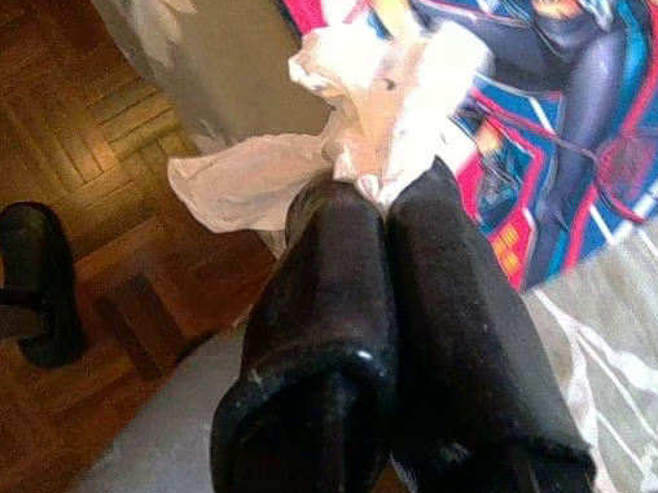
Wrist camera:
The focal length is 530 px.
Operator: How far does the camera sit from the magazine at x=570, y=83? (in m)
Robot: 0.199
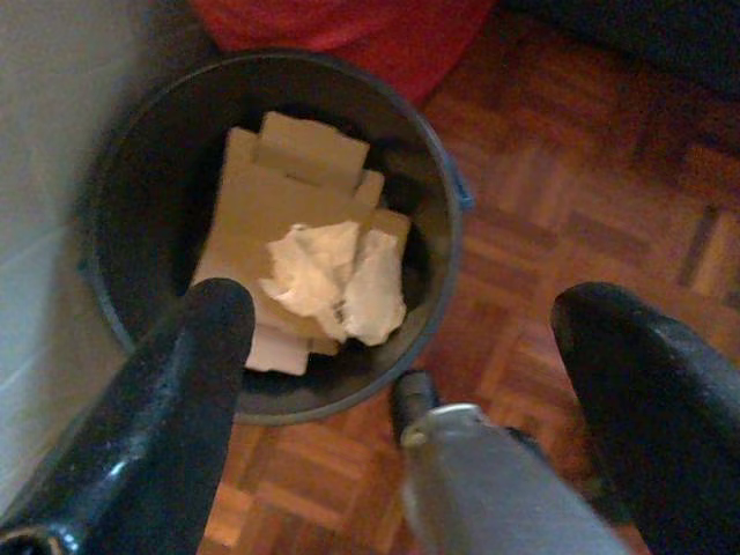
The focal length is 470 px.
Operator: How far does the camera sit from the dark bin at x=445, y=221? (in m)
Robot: 0.365
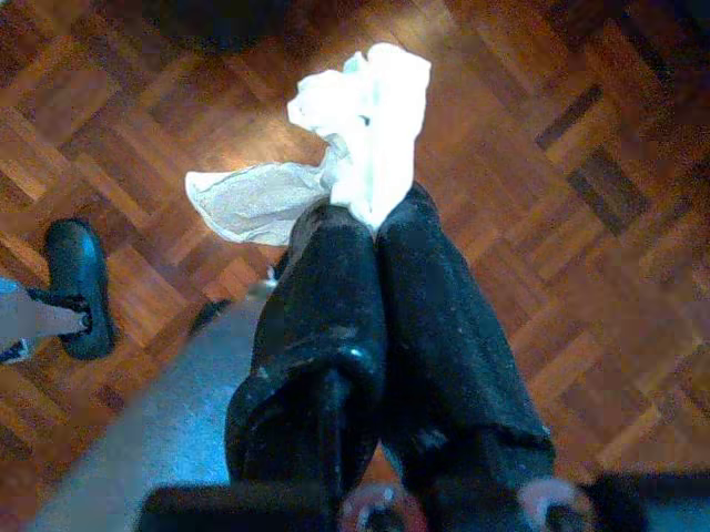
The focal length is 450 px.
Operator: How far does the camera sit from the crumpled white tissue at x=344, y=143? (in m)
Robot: 0.078
